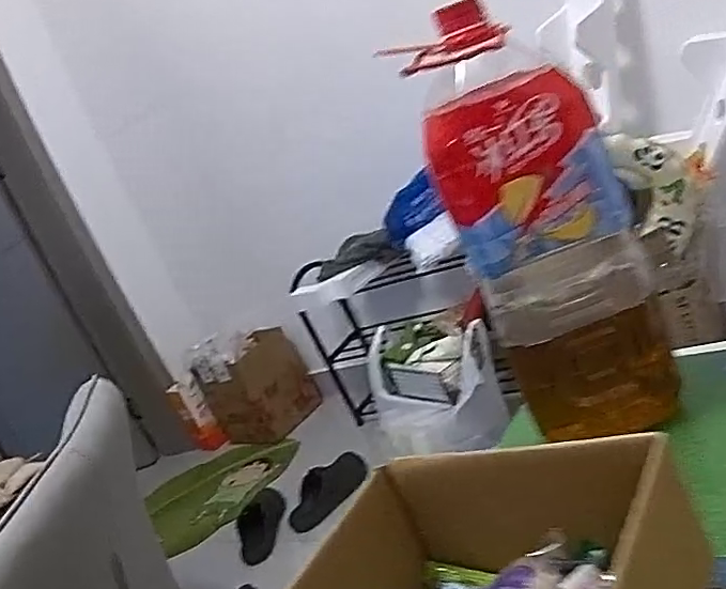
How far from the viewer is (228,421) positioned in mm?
2699

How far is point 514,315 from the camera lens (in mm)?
479

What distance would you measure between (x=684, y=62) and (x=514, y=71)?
1.419 meters

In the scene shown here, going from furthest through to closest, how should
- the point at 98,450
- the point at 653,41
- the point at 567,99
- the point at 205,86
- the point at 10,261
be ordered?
the point at 10,261, the point at 205,86, the point at 653,41, the point at 98,450, the point at 567,99

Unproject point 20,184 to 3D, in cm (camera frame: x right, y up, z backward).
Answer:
(-120.8, 42.9, -264.5)

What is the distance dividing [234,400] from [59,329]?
30.51 inches

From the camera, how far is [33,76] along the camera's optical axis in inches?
102.93

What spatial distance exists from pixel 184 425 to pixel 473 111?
2611 mm

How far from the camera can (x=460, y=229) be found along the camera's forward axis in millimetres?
473

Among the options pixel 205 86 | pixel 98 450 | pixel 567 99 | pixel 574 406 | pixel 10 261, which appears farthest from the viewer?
pixel 10 261

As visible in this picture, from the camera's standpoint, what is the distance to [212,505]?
2384 mm

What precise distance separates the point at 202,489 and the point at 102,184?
112.9 cm

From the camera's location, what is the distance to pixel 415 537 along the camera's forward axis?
40.4 cm

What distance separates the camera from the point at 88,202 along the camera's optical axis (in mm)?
2712

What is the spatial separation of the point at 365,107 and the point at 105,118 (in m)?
1.013

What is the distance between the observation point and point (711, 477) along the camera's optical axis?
0.422 meters

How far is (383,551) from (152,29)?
2336 mm

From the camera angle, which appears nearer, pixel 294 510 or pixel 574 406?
pixel 574 406

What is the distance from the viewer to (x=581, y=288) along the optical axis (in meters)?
0.465

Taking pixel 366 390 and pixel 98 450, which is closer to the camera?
pixel 98 450

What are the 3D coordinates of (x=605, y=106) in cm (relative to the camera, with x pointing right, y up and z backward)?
(53.3, 44.2, -173.0)

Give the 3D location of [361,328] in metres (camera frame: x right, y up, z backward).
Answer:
(-0.003, -0.106, -2.511)

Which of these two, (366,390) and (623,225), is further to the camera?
(366,390)
